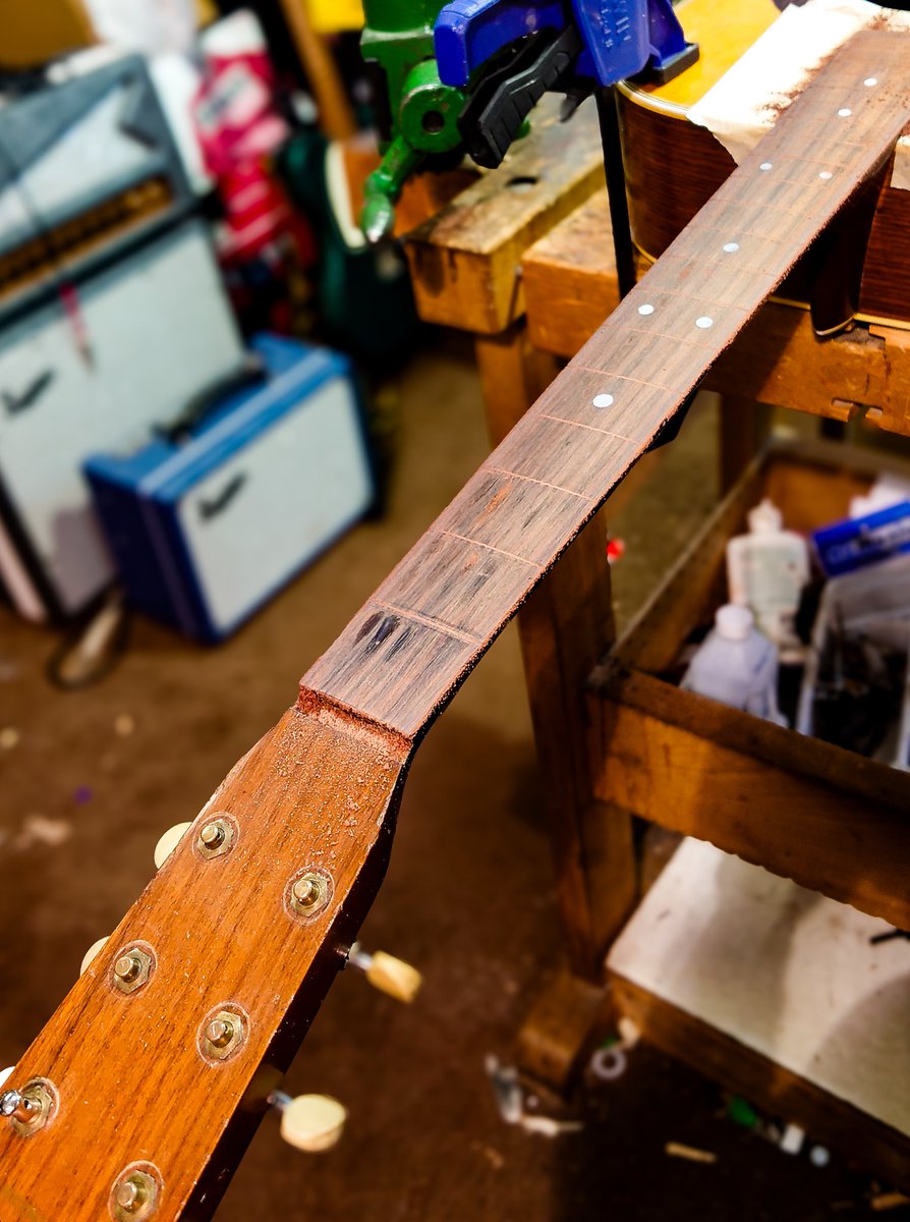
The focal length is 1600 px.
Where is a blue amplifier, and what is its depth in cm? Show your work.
Position in the image: (238, 491)
Edges: (128, 597), (353, 379)
Apparent size = √((353 − 128)² + (597 − 379)²) = 313 px
True size ≈ 47.1 cm
Depth = focal length × true size / apparent size = 1600 × 47.1 / 313 = 240.8 cm
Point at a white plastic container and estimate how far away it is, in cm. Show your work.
Position in the image: (770, 575)
Edges: (757, 505), (783, 660)
Apparent size = √((783 − 757)² + (660 − 505)²) = 157 px
True size ≈ 15.9 cm
Depth = focal length × true size / apparent size = 1600 × 15.9 / 157 = 162.0 cm
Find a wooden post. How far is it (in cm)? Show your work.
Position in the image: (560, 683)
Edges: (520, 322), (599, 982)
Apparent size = √((599 − 520)² + (982 − 322)²) = 665 px
True size ≈ 57.7 cm
Depth = focal length × true size / apparent size = 1600 × 57.7 / 665 = 138.8 cm
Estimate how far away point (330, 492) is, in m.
2.551
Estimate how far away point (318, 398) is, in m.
2.451
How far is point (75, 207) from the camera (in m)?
2.258
